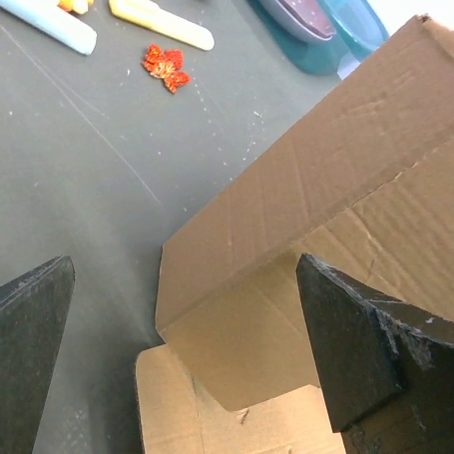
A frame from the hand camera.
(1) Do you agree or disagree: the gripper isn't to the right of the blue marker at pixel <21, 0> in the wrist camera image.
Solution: Disagree.
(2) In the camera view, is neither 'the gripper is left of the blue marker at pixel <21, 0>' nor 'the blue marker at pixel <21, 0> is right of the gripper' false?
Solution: No.
